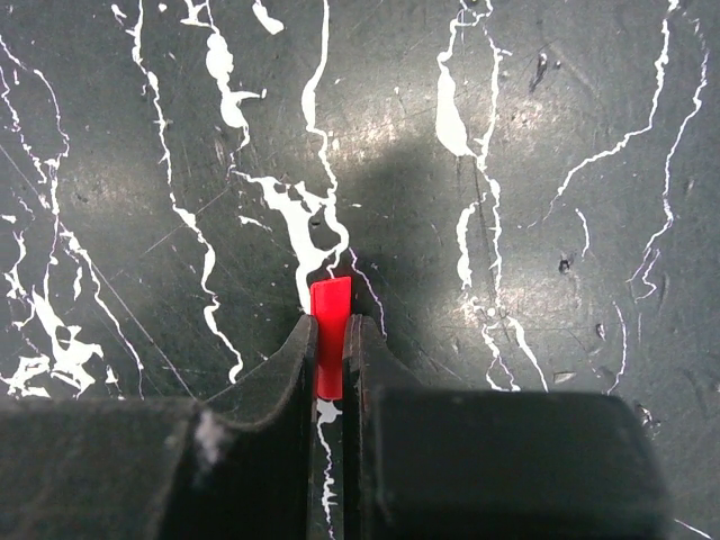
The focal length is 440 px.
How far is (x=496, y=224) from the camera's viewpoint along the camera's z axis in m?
0.143

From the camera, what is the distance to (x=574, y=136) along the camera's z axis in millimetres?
136

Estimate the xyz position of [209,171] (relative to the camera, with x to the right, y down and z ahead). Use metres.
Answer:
(-0.050, -0.034, 0.146)

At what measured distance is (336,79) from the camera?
13.7cm

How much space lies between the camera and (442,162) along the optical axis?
14.0 centimetres

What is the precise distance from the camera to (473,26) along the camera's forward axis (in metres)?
0.131

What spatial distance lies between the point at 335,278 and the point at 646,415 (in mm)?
118

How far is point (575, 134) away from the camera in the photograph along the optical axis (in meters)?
0.135

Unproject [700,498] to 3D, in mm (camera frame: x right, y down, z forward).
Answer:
(122, 81, 158)

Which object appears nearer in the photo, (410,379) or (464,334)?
(410,379)

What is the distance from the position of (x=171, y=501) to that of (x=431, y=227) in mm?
124

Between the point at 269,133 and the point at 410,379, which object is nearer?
the point at 410,379

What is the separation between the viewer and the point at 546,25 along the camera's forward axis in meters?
0.130

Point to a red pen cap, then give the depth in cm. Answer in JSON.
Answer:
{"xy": [330, 298], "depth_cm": 14.3}

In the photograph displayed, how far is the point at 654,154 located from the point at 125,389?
19.9 cm

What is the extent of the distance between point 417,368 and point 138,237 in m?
0.107

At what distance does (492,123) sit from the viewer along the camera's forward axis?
0.137 m
